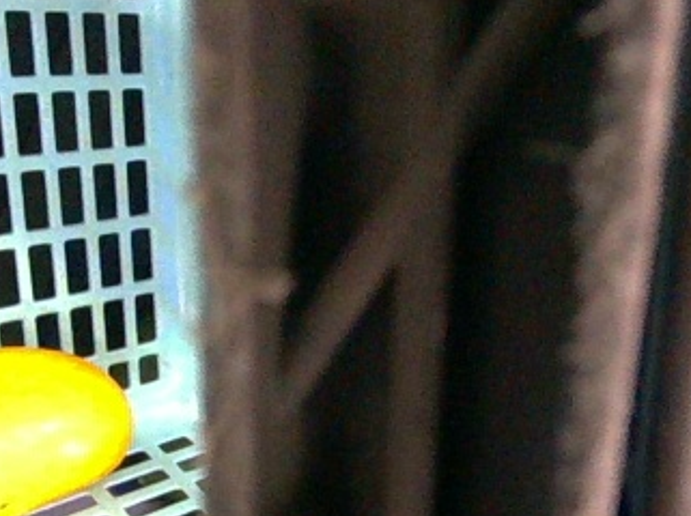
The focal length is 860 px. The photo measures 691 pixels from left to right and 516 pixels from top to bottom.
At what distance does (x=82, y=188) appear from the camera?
0.322 m

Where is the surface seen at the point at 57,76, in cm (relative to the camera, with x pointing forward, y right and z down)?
(30.4, -9.9, -6.2)

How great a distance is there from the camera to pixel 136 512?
0.999 ft

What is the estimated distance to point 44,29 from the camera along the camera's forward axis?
0.299 meters

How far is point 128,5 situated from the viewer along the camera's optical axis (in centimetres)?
31.6

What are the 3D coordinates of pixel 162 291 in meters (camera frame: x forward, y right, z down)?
(0.354, -0.074, 0.014)

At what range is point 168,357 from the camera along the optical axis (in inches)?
14.12

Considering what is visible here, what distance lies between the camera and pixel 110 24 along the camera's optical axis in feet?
1.028

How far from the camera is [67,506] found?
0.305m

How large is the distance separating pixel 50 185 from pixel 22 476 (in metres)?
0.102

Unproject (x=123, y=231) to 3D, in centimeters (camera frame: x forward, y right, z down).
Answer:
(33.7, -8.5, -1.0)

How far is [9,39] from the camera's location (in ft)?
0.958

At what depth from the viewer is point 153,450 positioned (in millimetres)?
338
